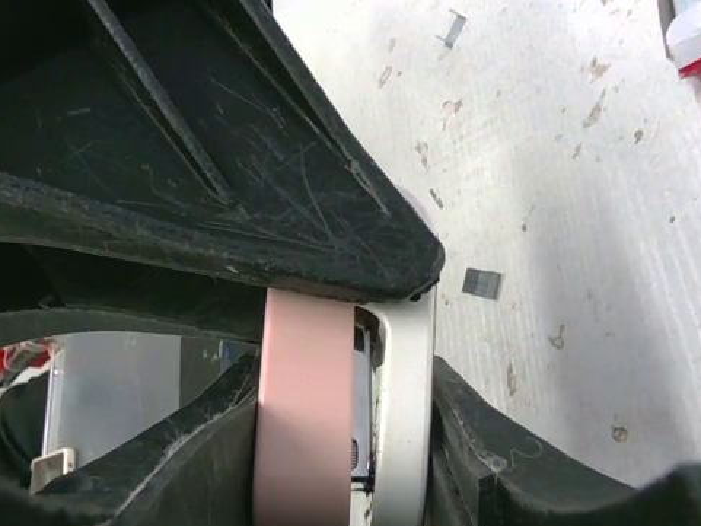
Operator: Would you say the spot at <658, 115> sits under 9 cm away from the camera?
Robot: No.
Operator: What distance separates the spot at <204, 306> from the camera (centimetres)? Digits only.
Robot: 13.7
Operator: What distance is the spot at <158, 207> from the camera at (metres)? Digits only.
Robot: 0.105
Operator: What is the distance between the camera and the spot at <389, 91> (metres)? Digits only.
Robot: 0.322
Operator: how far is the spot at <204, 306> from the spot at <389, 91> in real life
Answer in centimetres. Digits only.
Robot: 21.5
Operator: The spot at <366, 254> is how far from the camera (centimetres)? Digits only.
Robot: 10.3
